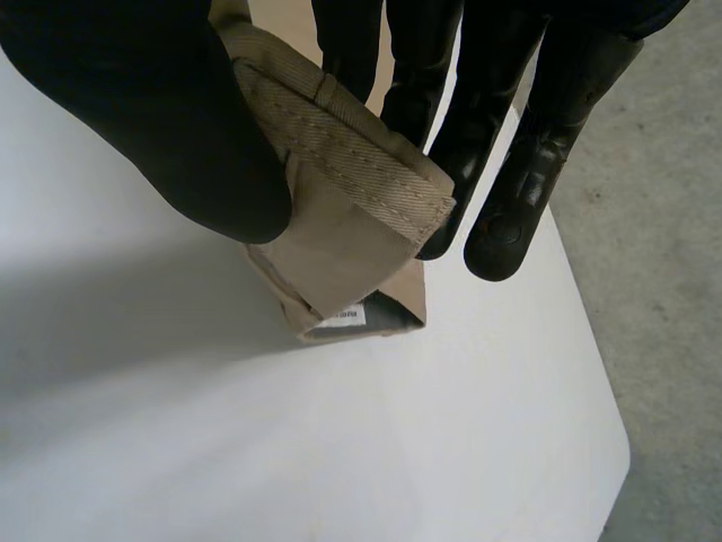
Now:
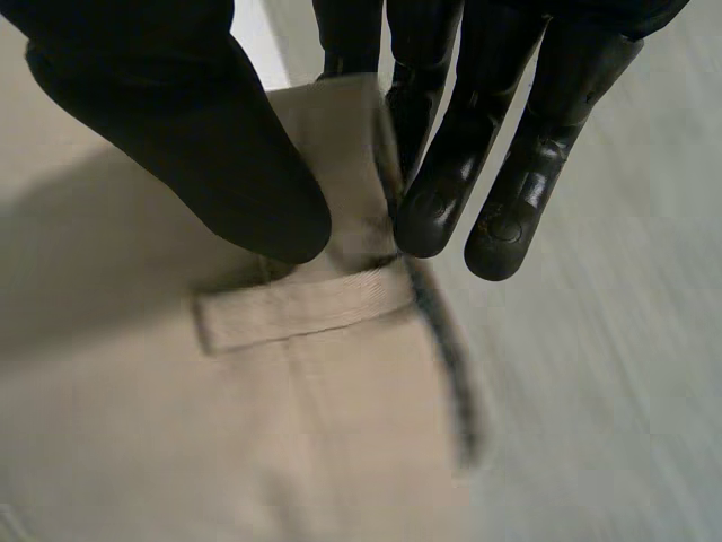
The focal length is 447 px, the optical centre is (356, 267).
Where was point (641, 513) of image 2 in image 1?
out of view
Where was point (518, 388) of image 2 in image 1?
[699, 281]
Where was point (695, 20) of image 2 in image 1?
out of view
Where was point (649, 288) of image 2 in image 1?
out of view
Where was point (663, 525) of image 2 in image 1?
out of view
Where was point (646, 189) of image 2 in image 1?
out of view
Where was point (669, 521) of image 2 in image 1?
out of view
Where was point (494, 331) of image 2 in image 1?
[677, 229]
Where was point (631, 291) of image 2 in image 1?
out of view
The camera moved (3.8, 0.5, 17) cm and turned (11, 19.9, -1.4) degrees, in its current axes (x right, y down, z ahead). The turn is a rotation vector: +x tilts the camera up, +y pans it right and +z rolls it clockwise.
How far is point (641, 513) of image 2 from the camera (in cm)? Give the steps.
Same point in image 1: out of view, so can't triangulate
Estimated depth ≈ 54.3 cm
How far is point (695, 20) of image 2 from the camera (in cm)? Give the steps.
Same point in image 1: out of view, so can't triangulate
Estimated depth ≈ 53.6 cm
